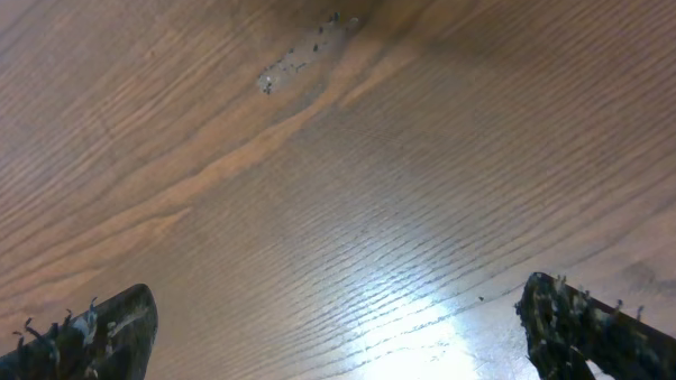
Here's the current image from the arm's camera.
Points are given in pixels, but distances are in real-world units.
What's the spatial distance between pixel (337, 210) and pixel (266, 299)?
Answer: 91 mm
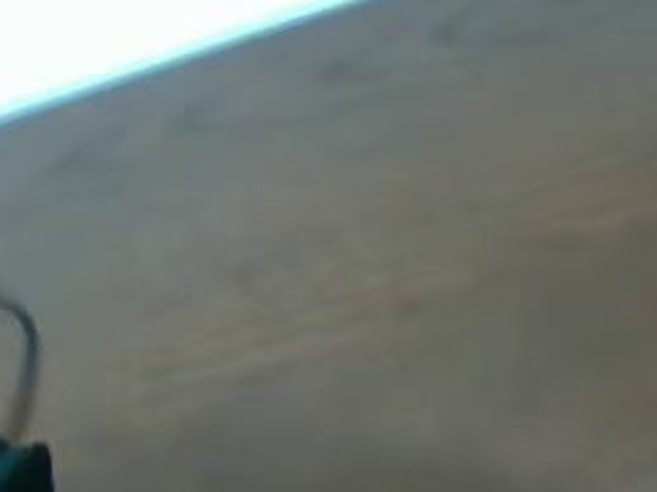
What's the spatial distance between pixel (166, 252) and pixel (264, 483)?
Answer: 176 mm
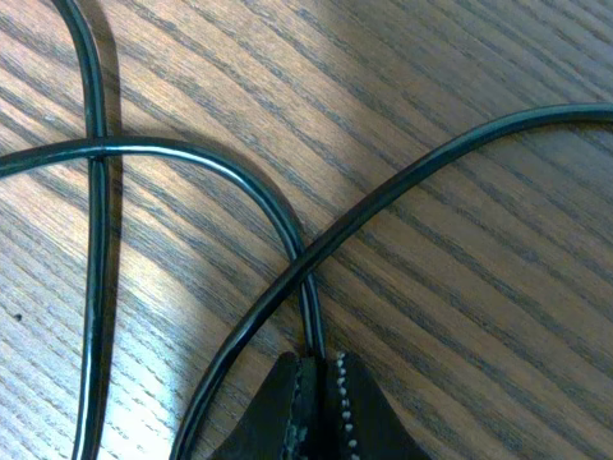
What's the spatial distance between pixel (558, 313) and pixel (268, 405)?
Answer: 78 mm
